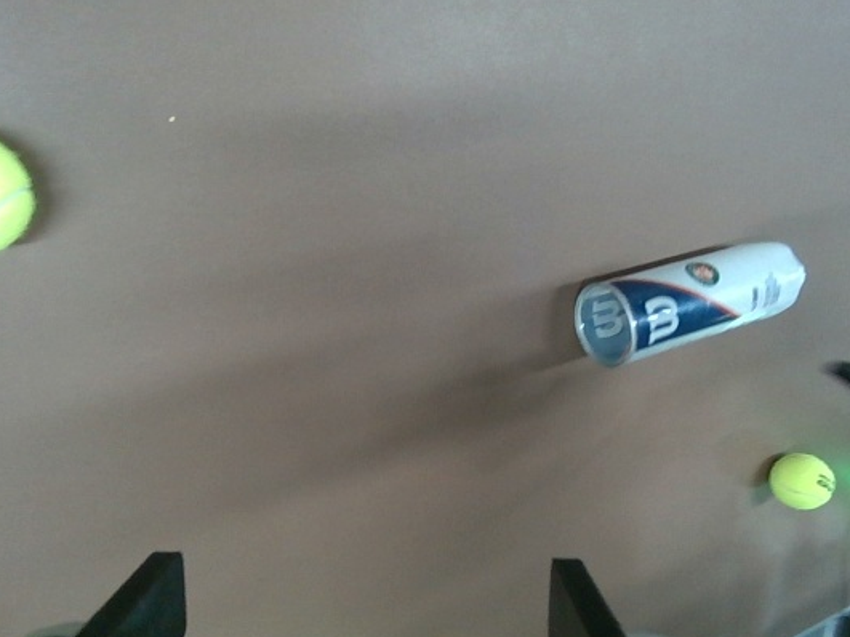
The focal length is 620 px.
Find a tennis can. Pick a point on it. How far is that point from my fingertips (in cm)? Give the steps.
Where the fingertips would meet: pixel (367, 593), depth ≈ 16.4 cm
Tennis can: pixel (690, 300), depth ≈ 52.7 cm
Ahead = object depth - fingertip depth = 52.7 - 16.4 = 36.3 cm
Right of the fingertips ≈ 25.2 cm
Down from the fingertips ≈ -11.3 cm
Distance = √(ahead² + right² + down²) = √(36.3² + 25.2² + (-11.3)²) = 45.6 cm
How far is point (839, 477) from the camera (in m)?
0.848
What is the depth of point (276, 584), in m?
0.538
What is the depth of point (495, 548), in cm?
62.8
